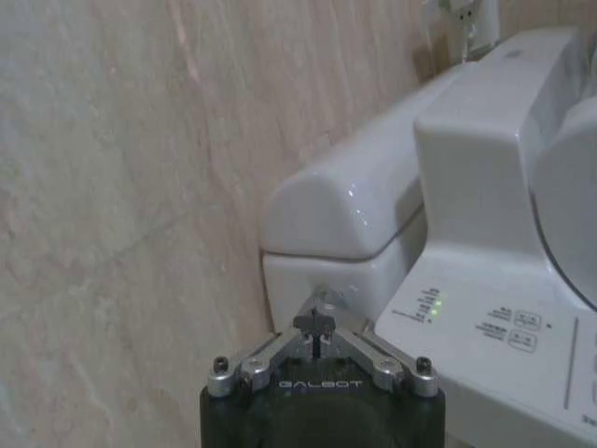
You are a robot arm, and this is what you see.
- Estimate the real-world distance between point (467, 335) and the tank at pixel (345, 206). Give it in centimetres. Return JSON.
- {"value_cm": 13.6}
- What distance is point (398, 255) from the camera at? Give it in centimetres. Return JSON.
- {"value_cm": 30.9}
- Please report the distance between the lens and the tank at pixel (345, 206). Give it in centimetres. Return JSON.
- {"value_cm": 30.3}
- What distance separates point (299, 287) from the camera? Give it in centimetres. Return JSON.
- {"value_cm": 35.5}
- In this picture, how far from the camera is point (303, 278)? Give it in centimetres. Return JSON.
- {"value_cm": 34.9}
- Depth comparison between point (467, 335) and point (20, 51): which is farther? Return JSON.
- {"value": "point (20, 51)"}
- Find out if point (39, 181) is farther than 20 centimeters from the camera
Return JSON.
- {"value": true}
